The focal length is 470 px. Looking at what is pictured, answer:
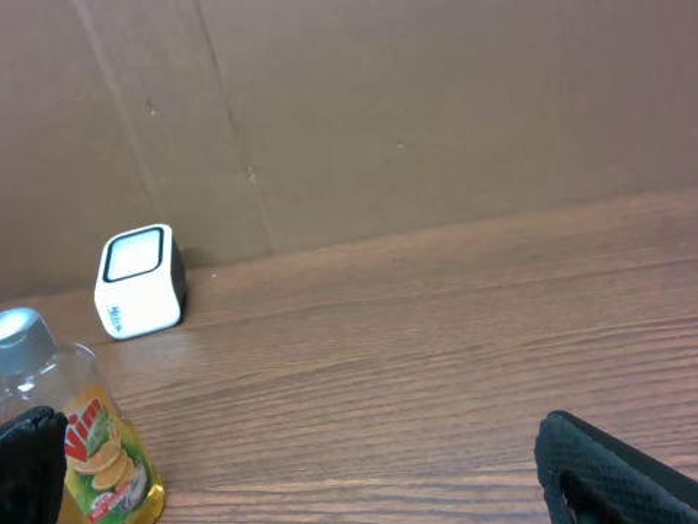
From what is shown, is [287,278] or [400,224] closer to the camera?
[287,278]

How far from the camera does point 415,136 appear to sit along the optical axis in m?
0.573

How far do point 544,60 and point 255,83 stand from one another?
32.6 centimetres

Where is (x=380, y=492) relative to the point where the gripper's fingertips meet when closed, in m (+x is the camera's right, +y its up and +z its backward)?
(0.027, -0.106, -0.196)

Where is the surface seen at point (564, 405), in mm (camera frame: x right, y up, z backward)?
(143, -95, -325)

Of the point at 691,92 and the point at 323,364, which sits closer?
the point at 323,364

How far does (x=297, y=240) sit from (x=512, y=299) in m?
0.304

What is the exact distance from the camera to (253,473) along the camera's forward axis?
0.321 m

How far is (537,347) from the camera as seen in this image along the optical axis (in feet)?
1.250

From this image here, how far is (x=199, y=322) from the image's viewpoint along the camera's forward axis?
1.720ft

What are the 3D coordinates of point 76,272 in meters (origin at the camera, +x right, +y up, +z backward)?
(-0.418, -0.017, -0.689)

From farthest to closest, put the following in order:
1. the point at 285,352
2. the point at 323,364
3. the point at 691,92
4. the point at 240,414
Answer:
the point at 691,92 > the point at 285,352 > the point at 323,364 > the point at 240,414

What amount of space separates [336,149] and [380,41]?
13.1 cm

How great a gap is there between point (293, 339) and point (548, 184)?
36.7 centimetres

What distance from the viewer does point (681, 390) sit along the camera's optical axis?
1.041 ft

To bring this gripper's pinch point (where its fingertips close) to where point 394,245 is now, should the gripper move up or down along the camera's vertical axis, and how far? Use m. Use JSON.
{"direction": "up", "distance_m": 0.055}

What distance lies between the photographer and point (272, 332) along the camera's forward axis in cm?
47.5

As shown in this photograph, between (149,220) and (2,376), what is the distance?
43.6cm

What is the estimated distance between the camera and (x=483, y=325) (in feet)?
1.373

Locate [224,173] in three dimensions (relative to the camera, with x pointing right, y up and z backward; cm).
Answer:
(-16.3, 11.5, -60.6)

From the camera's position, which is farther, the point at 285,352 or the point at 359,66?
the point at 359,66

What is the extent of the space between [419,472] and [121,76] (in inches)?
21.56

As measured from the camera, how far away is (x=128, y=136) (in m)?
0.589

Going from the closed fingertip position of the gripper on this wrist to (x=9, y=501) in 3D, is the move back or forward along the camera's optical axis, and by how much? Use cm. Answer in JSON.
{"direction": "back", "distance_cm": 1.9}

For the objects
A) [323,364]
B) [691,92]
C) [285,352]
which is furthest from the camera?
[691,92]

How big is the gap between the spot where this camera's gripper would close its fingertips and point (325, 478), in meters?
0.238

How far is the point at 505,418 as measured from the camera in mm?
324
